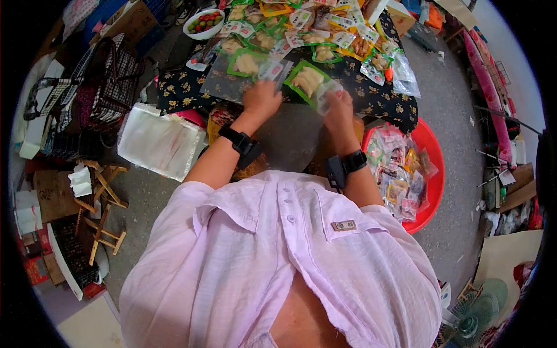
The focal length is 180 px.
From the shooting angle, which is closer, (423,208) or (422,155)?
(423,208)

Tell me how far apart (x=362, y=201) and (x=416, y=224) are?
2.497ft

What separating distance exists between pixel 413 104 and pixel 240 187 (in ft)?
1.881

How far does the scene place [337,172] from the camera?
1.091 feet

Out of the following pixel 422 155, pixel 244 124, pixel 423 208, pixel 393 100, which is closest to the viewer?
pixel 244 124

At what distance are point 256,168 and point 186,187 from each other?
0.235 meters

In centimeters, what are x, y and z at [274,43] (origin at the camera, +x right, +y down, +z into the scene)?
(-1.3, -35.9, 38.9)

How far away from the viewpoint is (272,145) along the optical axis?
905mm

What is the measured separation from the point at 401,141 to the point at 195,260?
103.0 centimetres

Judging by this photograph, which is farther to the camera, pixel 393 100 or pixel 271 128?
pixel 271 128

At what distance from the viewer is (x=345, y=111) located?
33.6cm

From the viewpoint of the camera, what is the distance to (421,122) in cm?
74.7

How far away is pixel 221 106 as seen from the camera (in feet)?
1.472

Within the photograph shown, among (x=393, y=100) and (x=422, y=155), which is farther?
(x=422, y=155)

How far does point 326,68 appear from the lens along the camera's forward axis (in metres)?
0.412

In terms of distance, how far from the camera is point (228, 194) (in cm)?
24.0

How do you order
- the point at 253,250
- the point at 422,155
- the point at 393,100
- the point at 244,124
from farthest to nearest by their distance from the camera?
the point at 422,155 > the point at 393,100 > the point at 244,124 > the point at 253,250

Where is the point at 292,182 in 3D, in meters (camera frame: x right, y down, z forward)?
(0.026, 0.017, 0.352)

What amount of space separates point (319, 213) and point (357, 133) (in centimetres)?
31.1

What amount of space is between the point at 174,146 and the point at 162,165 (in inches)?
3.17

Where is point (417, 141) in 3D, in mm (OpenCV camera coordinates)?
(893, -210, 880)

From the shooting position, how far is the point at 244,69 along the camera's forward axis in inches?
15.35

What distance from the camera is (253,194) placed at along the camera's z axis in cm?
24.5
